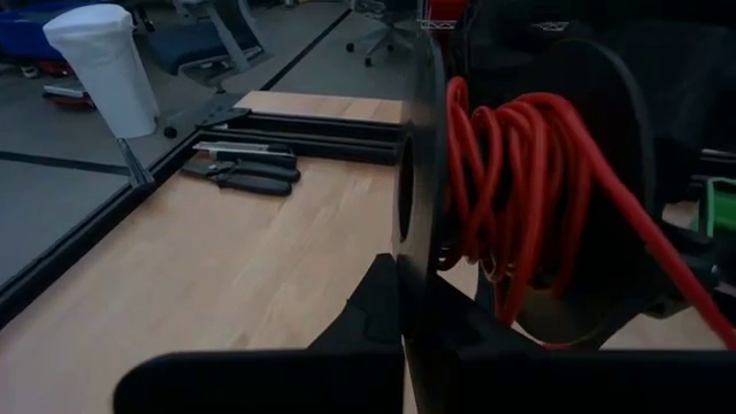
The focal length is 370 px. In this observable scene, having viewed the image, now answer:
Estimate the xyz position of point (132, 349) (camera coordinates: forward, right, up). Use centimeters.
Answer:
(29.3, -18.9, -11.1)

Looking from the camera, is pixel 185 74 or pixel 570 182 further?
pixel 185 74

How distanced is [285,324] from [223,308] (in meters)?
0.059

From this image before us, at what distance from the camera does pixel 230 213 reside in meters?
0.414

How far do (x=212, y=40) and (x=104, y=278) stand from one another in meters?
1.668

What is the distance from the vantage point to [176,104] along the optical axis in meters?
2.376

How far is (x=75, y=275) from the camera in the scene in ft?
1.163

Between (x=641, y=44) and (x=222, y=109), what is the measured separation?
0.548 m

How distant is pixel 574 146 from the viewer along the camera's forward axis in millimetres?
85

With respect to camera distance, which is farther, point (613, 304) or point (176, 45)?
point (176, 45)

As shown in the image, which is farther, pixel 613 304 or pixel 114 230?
pixel 114 230

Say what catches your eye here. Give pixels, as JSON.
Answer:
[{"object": "black spool", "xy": [622, 132]}, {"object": "red-orange cord", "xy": [506, 196]}]

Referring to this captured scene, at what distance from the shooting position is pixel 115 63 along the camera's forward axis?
1875 millimetres

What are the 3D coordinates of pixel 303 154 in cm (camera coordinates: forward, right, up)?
(49.1, -8.9, 7.3)

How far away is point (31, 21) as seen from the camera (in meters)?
2.165

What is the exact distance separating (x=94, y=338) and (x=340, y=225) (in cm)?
23.3

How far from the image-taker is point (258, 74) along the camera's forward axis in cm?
267.9

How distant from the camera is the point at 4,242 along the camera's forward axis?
154.2 centimetres
